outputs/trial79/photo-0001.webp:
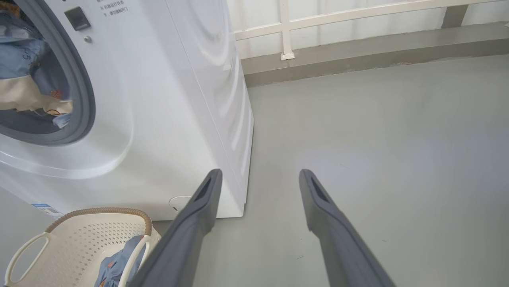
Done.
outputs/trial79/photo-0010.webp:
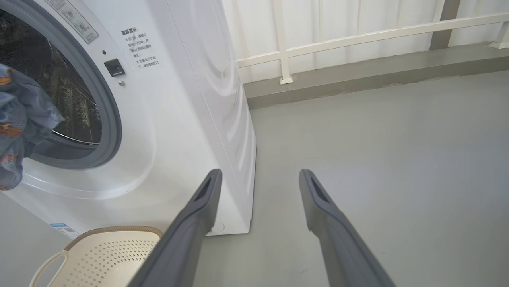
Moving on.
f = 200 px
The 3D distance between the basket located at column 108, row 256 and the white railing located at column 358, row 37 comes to 125 centimeters.
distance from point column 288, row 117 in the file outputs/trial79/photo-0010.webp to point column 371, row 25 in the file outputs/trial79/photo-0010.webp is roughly 58 centimeters
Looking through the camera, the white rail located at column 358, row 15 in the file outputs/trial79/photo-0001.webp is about 83 centimeters away.
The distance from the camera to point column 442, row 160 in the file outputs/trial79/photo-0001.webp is 47 centimeters.
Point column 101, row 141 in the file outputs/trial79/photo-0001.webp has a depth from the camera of 34 centimeters.
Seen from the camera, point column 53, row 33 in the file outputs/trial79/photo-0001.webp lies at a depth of 22 centimeters.
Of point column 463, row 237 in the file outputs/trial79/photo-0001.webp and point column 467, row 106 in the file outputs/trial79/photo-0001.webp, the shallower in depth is point column 463, row 237 in the file outputs/trial79/photo-0001.webp.
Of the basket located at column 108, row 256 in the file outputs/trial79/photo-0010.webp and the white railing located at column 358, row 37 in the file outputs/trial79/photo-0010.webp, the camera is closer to the basket.
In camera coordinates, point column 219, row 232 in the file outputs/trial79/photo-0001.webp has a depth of 47 centimeters.
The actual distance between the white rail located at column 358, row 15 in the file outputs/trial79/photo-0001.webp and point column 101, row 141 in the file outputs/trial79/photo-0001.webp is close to 103 centimeters.
